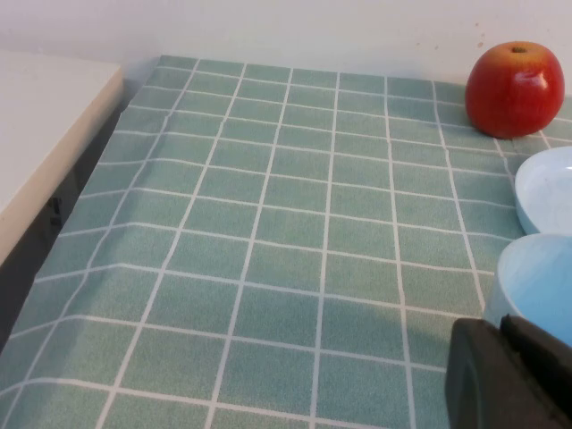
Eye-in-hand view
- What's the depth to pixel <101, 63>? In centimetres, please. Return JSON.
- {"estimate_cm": 58.5}
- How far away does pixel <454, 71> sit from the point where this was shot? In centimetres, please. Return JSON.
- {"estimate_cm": 57.4}
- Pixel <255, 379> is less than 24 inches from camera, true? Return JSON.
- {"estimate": true}
